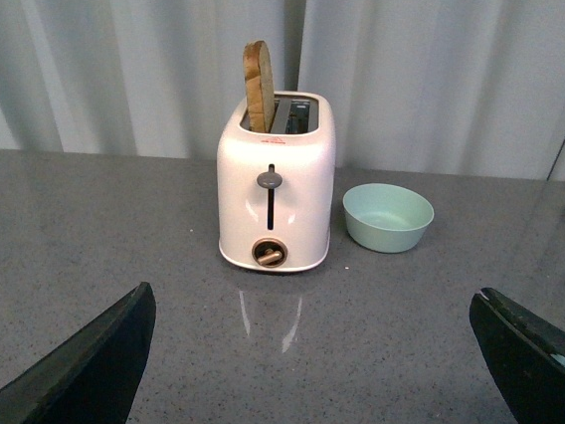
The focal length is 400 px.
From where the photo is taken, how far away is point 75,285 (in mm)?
447

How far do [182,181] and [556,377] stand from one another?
648mm

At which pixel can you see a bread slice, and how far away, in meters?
(260, 85), 0.431 meters

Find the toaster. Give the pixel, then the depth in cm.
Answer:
(275, 200), 40.4 cm

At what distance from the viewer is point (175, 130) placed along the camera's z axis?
72.1cm

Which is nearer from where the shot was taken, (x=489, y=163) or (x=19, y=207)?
(x=19, y=207)

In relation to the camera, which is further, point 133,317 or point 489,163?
point 489,163

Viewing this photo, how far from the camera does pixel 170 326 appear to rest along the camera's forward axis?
399 millimetres

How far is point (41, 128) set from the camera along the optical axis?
753mm

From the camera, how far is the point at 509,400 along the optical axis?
0.087 metres

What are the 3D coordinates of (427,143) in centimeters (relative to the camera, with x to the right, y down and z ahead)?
(25.8, -12.2, 71.4)

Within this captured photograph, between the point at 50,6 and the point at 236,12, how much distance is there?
297 mm

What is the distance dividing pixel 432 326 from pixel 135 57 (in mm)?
596

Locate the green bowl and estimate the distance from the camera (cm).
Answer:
(389, 217), 58.8 cm

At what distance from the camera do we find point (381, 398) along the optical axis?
34.0 cm

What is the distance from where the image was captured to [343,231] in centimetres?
55.8

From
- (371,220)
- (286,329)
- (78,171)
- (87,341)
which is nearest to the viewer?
(87,341)

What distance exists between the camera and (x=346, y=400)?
338mm

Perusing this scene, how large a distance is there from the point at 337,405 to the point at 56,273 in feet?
1.160

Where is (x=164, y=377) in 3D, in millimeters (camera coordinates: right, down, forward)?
(-105, 148, 349)
